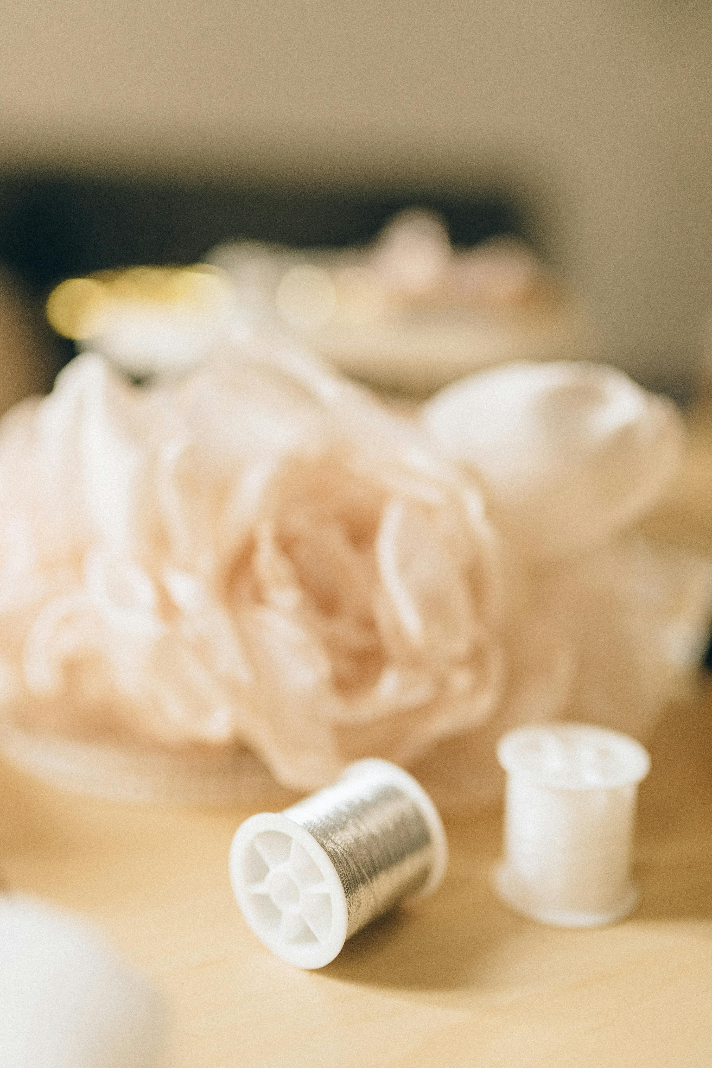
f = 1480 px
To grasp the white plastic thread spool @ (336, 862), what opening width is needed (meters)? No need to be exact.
0.02 m
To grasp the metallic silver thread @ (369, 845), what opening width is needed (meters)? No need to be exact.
0.02 m
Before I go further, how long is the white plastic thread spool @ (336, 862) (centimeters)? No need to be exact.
3 cm
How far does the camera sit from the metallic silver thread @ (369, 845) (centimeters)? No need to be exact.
22 cm
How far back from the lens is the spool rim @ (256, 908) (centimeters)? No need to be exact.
22 cm
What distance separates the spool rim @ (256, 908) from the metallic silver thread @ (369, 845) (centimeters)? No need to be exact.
2 cm
